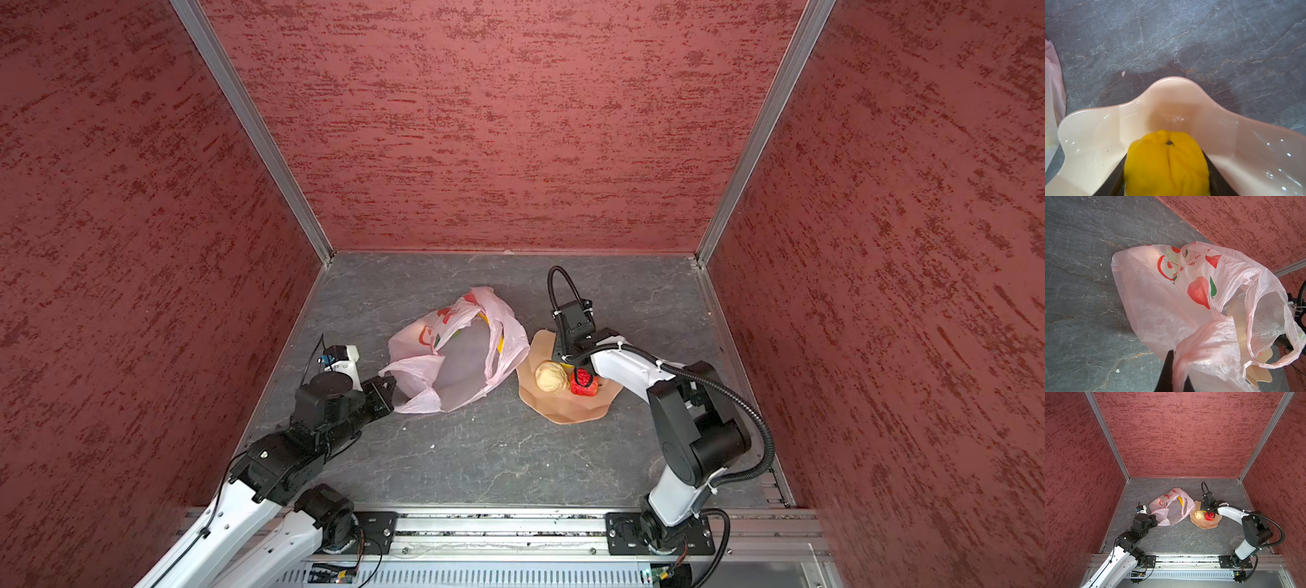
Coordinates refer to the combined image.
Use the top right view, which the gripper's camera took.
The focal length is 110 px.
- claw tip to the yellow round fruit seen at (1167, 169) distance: 1.3in
